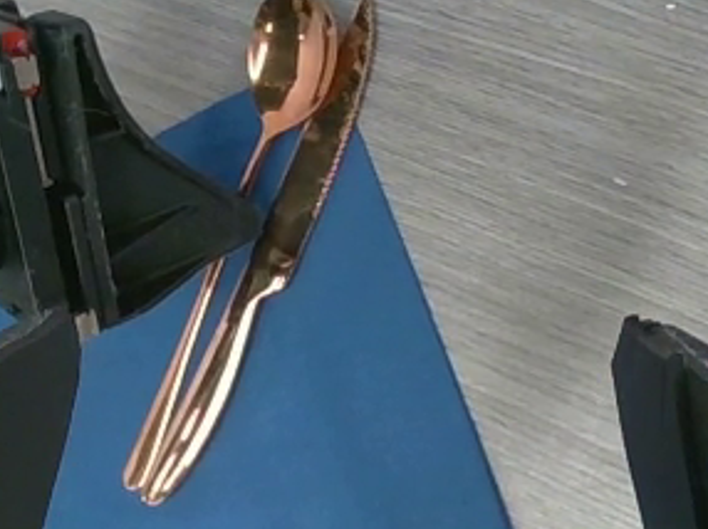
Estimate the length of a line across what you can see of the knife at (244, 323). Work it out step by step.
Actual size ≈ 20.2 cm
Edges: (168, 496), (375, 28)
Apparent size = √((375 - 168)² + (496 - 28)²) = 512 px
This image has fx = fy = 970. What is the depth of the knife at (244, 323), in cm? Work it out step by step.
Distance from the camera = focal length × actual size / apparent size = 970 × 20.2 / 512 = 38.3 cm
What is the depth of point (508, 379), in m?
0.348
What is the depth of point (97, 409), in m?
0.403
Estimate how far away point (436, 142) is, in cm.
36.5
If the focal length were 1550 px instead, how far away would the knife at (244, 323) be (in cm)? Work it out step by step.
Distance from the camera = focal length × actual size / apparent size = 1550 × 20.2 / 512 = 61.2 cm
